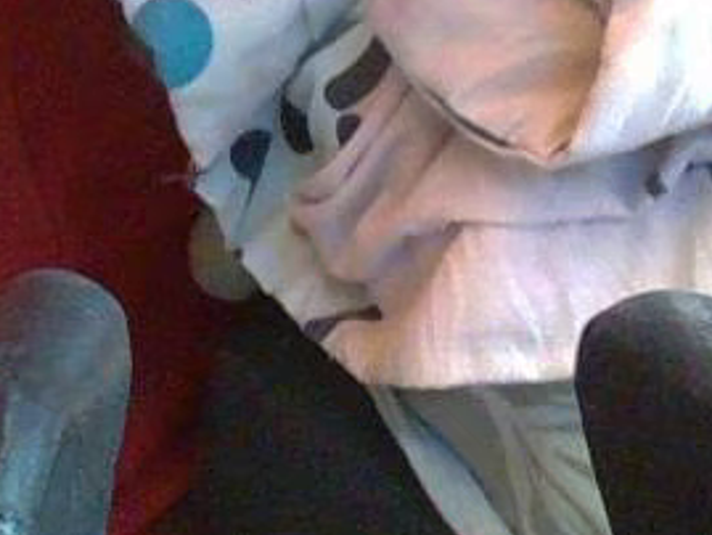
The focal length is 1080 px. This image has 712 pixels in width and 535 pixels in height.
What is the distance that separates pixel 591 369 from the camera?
4.09 inches

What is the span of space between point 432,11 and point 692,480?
0.710 feet

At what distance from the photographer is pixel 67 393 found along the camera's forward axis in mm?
76

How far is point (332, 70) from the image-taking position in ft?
1.06

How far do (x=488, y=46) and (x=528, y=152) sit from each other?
0.097 ft

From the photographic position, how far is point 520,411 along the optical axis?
1.235 ft

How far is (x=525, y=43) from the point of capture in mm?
269

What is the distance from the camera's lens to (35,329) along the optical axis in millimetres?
84

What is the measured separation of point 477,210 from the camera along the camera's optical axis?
289mm

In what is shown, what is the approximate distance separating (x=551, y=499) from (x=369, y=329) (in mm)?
97

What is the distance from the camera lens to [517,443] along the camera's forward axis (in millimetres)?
383

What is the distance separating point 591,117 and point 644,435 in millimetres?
174

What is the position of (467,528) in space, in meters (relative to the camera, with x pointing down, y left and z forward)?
(0.102, -0.042, 0.419)

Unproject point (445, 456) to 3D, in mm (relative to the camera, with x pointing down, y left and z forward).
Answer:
(74, -33, 419)

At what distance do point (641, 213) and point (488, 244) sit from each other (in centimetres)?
4.4

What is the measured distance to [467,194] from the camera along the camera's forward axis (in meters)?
0.29

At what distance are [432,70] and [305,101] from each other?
0.216 ft

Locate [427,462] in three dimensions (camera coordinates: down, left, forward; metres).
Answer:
(0.077, -0.027, 0.425)
